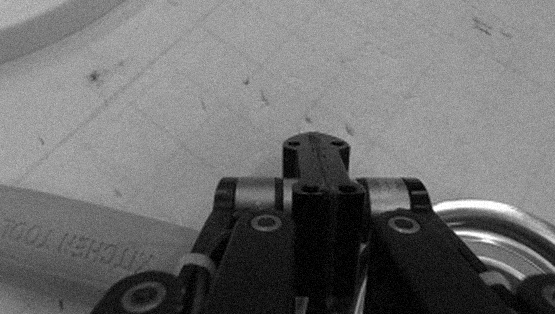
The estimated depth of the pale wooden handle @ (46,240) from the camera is 9.3 cm.
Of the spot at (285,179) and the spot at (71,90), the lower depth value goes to the spot at (285,179).
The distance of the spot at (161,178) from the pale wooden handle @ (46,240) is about 3.3 cm.
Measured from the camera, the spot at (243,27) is 13.4 cm away.
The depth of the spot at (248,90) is 12.3 cm.
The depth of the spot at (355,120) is 12.1 cm.
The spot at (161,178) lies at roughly 11.0 cm from the camera.
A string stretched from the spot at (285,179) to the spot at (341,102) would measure 5.1 cm.
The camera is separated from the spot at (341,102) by 12.3 cm.
